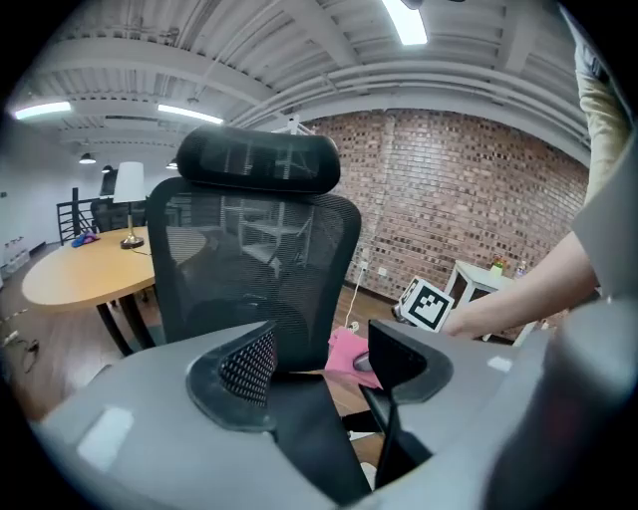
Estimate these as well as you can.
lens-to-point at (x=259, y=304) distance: 31.5 centimeters
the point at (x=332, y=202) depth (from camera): 35.7 centimeters
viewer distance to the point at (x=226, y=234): 28.5 centimeters
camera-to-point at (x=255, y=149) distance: 26.4 centimeters
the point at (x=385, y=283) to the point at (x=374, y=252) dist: 39.4 centimeters
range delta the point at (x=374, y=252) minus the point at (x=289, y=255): 138.4 centimeters
